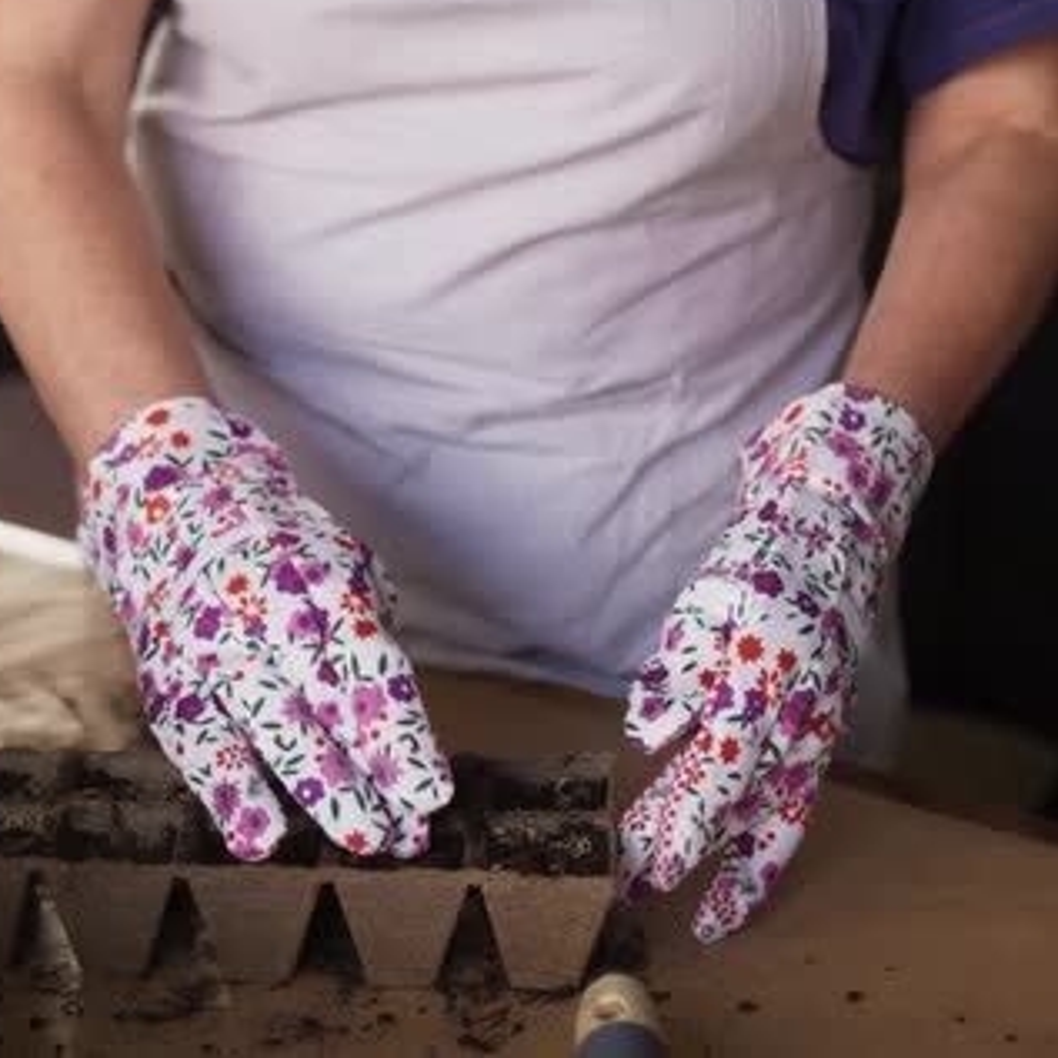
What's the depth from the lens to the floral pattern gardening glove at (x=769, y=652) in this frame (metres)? Approximately 1.58 meters.
